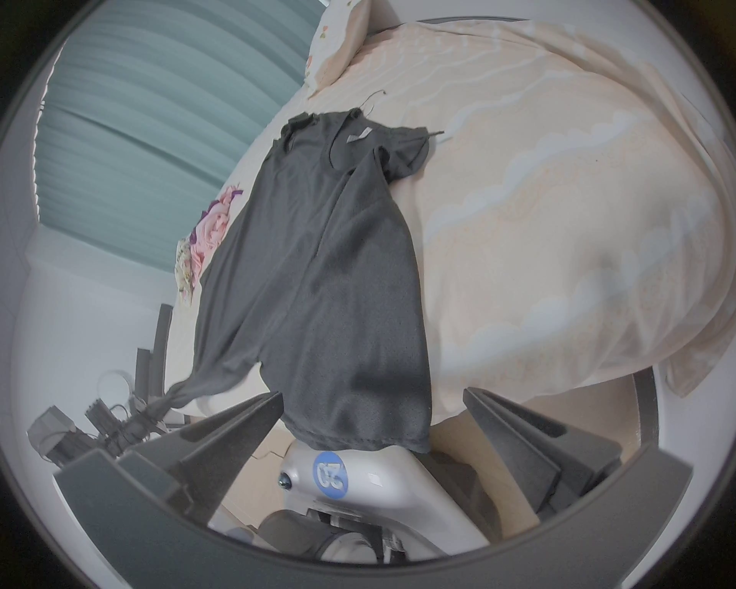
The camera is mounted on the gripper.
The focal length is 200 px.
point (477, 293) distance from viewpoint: 9.3 cm
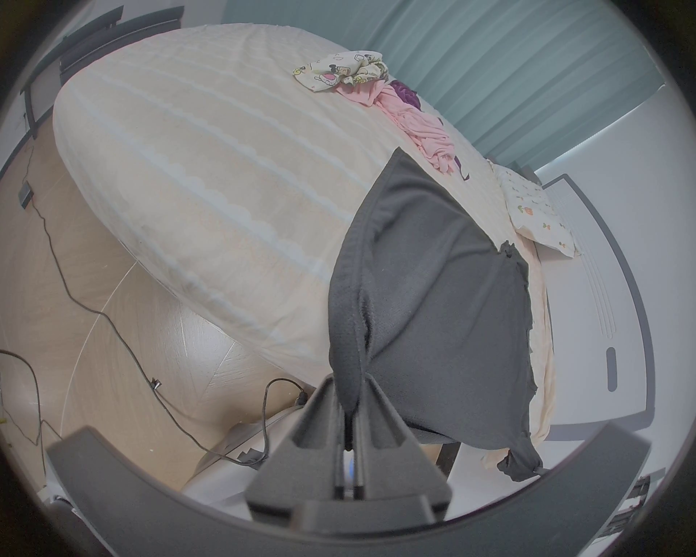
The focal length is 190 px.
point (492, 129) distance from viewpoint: 97.6 cm
